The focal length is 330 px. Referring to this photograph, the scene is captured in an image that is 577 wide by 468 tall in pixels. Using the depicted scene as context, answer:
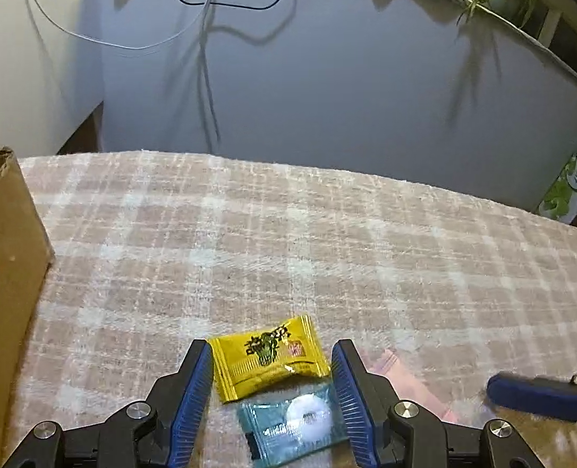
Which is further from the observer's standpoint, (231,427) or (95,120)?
(95,120)

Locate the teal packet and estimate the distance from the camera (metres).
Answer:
(292, 417), 0.105 metres

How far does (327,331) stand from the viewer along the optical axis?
0.455 ft

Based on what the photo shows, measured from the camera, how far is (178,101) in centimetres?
56.2

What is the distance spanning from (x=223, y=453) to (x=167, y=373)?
0.038 meters

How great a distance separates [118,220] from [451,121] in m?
0.670

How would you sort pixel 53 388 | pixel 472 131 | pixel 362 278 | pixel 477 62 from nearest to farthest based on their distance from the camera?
pixel 53 388 < pixel 362 278 < pixel 477 62 < pixel 472 131

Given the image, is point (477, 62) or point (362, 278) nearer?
point (362, 278)

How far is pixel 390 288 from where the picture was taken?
163 mm

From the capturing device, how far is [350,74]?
541 mm

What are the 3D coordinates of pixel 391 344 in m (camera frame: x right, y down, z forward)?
(0.049, 0.050, 0.140)

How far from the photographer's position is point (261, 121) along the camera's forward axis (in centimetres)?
60.3

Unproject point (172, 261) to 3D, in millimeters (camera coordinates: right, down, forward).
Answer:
(-55, 13, 149)

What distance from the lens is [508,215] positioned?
244 millimetres

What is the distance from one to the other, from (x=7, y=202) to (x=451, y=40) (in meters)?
0.673

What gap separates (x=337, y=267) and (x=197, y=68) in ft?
1.677

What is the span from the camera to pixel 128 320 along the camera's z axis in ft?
0.406

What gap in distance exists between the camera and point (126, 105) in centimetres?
55.5
